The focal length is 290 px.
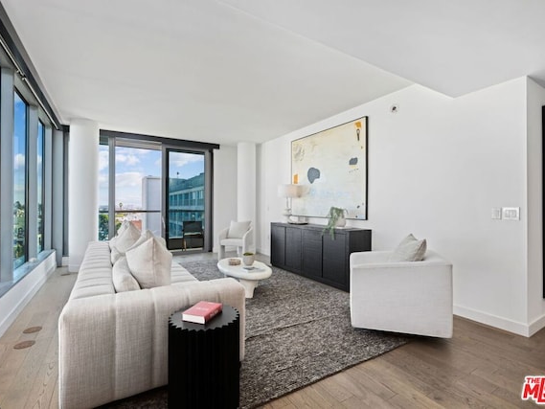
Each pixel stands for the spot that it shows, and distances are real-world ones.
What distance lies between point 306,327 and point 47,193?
5081 millimetres

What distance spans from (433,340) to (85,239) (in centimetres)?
520

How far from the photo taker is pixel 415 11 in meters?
1.81

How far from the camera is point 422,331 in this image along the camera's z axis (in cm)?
244

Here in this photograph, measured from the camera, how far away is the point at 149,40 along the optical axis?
8.31ft

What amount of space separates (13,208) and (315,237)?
149 inches

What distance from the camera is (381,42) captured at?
2.15 m

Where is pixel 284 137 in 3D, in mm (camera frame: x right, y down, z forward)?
(253, -1421, 6078)

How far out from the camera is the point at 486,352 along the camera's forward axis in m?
2.37

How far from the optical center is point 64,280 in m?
4.29

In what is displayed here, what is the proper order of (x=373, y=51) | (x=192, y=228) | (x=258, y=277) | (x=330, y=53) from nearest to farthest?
(x=373, y=51), (x=330, y=53), (x=258, y=277), (x=192, y=228)

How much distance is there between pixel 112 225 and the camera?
584cm

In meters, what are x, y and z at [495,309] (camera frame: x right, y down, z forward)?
(2.18, 1.03, 2.89)

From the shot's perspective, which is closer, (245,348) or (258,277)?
(245,348)

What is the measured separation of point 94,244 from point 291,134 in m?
4.03

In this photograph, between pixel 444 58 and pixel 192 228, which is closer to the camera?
pixel 444 58

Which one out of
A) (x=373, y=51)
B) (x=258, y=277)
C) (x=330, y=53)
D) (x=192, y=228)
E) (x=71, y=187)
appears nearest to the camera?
(x=373, y=51)

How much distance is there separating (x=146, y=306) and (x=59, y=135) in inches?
208

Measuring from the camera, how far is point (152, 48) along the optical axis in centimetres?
266

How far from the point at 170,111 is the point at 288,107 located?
1.87 meters

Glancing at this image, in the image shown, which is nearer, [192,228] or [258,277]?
[258,277]

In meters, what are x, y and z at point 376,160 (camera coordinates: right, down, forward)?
(1.46, -0.62, 4.09)

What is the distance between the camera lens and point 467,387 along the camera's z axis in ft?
6.23
